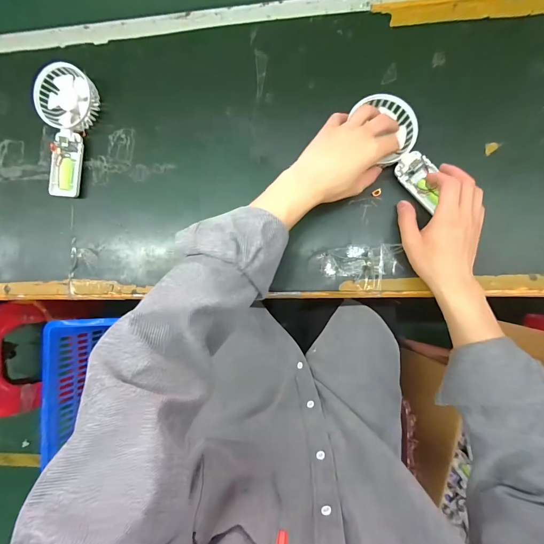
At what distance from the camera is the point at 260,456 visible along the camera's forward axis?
0.384 meters

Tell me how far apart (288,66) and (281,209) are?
0.857ft

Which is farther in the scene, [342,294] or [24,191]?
[24,191]

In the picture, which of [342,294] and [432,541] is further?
[342,294]

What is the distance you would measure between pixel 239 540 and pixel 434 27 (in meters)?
0.638

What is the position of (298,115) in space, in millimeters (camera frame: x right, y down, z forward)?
(40, -229, 441)

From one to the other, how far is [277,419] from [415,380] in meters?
0.396

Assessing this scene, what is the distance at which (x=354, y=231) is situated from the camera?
0.420 m

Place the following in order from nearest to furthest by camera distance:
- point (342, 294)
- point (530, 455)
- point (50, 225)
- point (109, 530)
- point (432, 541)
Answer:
point (109, 530) < point (432, 541) < point (530, 455) < point (342, 294) < point (50, 225)

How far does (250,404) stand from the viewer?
0.452 m

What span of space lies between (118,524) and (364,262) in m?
0.359

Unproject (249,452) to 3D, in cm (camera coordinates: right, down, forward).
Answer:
(-2.9, 23.1, 38.5)

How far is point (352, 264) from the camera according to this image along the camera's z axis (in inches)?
16.36

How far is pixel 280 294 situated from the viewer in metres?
0.429

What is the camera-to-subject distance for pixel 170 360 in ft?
0.846

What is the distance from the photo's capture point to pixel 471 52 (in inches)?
16.04

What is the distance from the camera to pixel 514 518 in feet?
0.903

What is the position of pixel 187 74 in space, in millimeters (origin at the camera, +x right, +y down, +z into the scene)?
(-127, -295, 450)

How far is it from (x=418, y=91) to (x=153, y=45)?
1.297ft

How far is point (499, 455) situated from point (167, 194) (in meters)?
0.516

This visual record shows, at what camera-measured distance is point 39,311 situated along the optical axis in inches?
35.07

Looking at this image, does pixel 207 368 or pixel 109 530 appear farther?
pixel 207 368

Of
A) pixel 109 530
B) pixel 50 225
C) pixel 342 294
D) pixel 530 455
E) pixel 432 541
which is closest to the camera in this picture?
pixel 109 530
